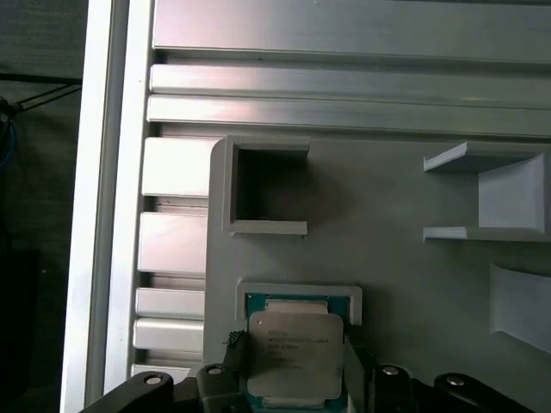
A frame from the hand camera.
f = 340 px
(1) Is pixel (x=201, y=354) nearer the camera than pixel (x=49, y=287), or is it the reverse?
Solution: pixel (x=201, y=354)
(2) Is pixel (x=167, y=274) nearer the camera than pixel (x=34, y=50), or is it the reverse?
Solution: pixel (x=167, y=274)
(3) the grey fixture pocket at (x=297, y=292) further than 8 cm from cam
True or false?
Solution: True
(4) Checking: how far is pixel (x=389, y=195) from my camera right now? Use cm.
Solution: 17.0
